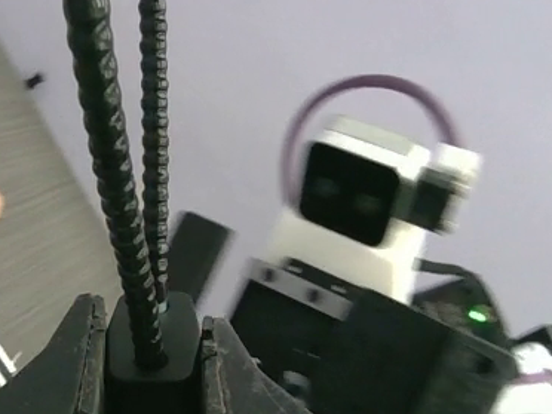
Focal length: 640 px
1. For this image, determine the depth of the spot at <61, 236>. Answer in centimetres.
74.3 cm from the camera.
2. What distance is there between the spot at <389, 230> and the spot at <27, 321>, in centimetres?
About 47.7 cm apart.
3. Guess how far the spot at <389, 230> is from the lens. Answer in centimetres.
I'd estimate 26.4 cm.
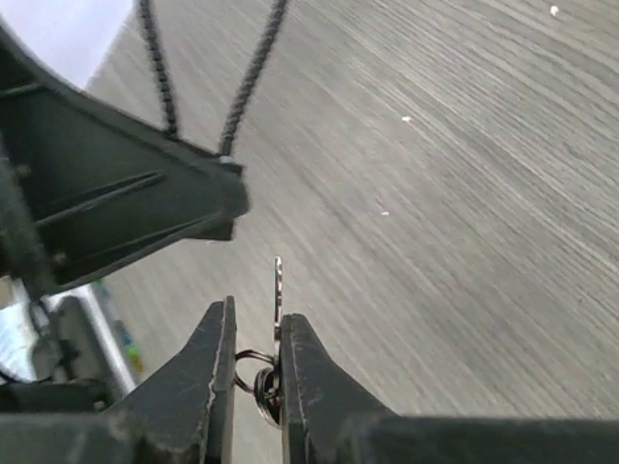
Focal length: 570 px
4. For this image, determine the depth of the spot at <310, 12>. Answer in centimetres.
32.7 cm from the camera.
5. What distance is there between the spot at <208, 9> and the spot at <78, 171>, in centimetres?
About 24.1 cm apart.
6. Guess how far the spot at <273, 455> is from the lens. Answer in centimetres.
I'd estimate 28.1 cm.
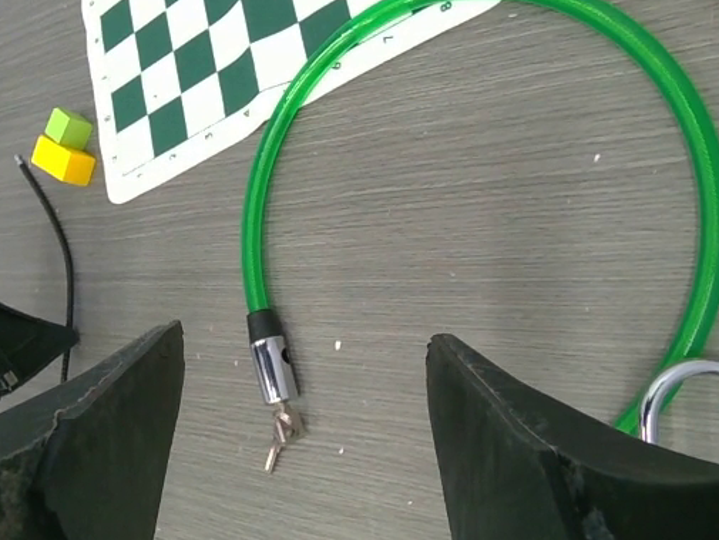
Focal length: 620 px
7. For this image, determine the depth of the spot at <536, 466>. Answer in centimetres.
7.8 cm from the camera.
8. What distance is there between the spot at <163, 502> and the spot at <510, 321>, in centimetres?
About 28.2 cm apart.
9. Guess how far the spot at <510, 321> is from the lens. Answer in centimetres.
I'd estimate 32.2 cm.
